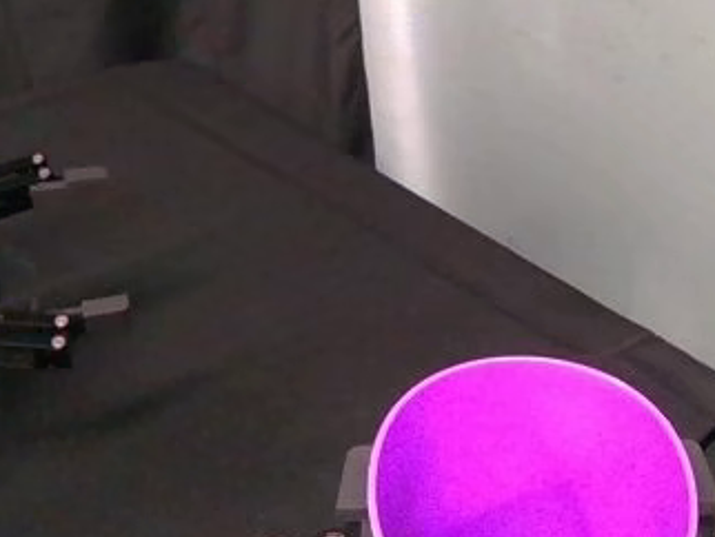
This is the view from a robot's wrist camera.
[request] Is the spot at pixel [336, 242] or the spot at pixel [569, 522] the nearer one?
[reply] The spot at pixel [569, 522], I think.
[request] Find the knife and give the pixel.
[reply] I can't see the knife here.
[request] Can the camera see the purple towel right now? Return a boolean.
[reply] False
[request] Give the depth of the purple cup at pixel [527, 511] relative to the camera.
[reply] 6.9 inches or so.
